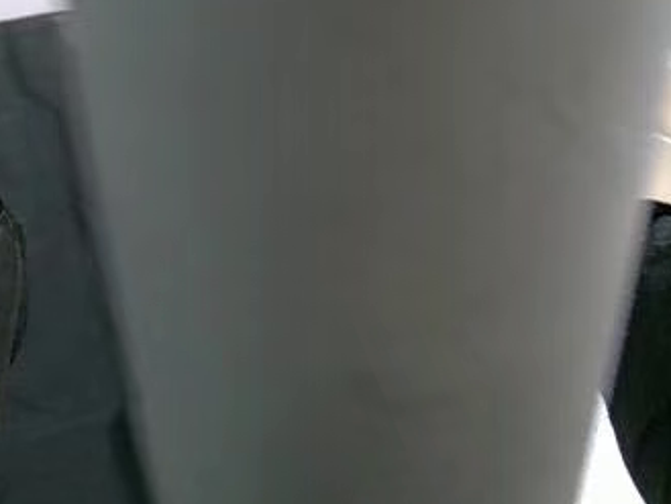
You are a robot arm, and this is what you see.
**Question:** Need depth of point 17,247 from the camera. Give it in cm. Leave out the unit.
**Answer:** 10.0

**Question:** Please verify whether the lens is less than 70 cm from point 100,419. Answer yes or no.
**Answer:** Yes.

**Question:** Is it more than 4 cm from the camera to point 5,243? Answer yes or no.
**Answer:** Yes.

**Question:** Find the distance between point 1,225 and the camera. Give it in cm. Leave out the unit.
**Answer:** 9.5

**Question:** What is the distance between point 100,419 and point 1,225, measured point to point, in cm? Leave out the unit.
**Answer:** 20.0

